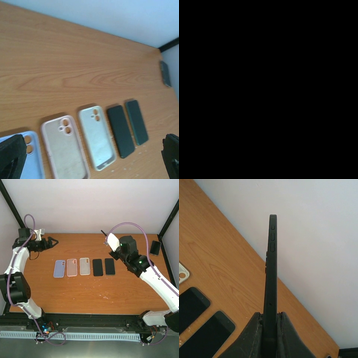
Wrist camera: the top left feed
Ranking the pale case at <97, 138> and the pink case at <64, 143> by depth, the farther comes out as the pale case.
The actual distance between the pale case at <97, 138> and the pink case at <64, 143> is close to 0.095 m.
